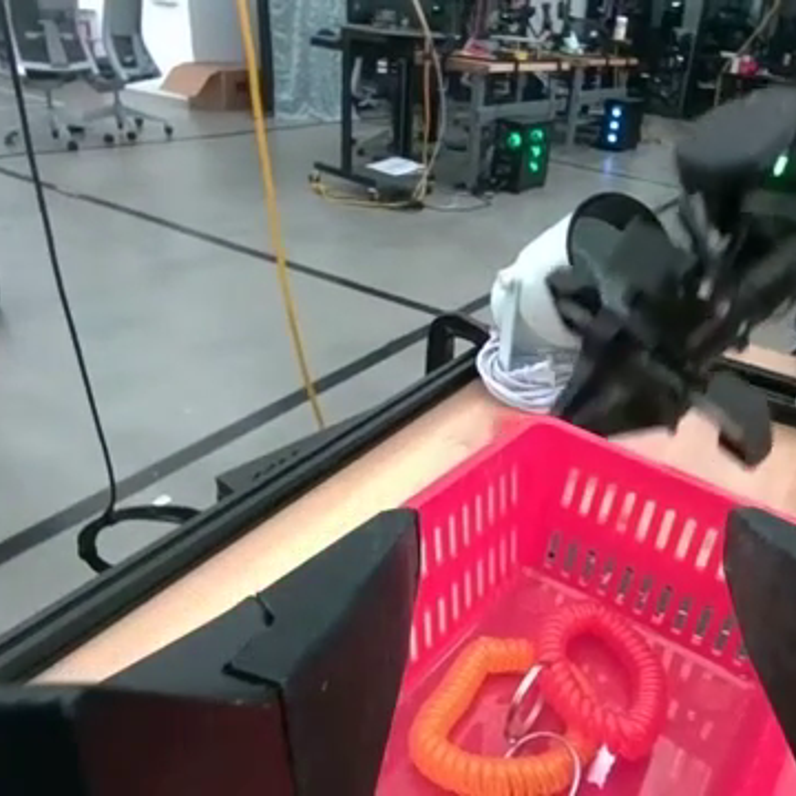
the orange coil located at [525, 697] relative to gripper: Left: 0.2 inches, then down: 3.4 inches, then forward: 2.4 inches.
